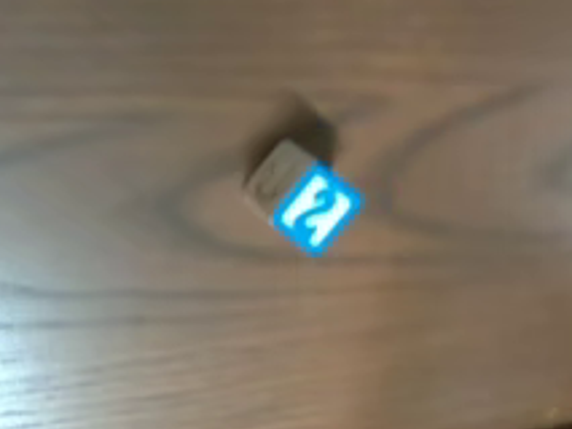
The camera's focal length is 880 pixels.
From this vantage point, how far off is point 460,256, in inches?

That's 17.0 in.

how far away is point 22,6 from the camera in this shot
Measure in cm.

Roughly 30.0 cm from the viewpoint.

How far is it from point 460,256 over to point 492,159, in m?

Around 0.049 m.

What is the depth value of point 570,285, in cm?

Point 570,285 sits about 46.9 cm away.

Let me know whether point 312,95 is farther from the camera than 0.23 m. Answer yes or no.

Yes

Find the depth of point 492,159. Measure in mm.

Roughly 416 mm from the viewpoint.

